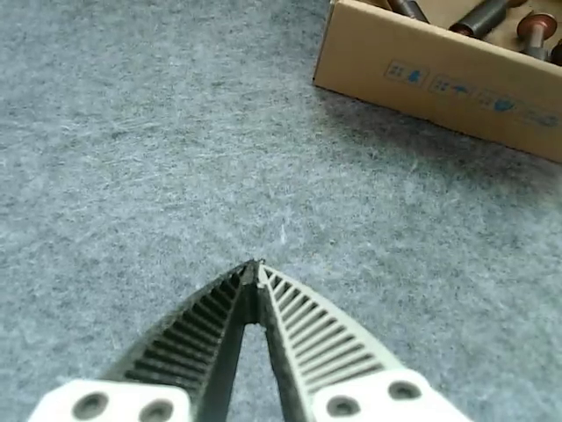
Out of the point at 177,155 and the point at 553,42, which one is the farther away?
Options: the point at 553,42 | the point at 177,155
the point at 553,42
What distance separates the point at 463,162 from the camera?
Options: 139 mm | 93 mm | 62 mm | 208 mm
208 mm
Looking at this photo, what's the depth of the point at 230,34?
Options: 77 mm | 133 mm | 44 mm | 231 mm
231 mm
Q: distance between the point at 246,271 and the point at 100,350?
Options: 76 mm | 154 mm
76 mm
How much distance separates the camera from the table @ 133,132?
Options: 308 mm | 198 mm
198 mm
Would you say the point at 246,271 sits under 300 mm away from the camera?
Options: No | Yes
Yes
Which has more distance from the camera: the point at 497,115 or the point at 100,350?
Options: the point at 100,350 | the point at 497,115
the point at 497,115
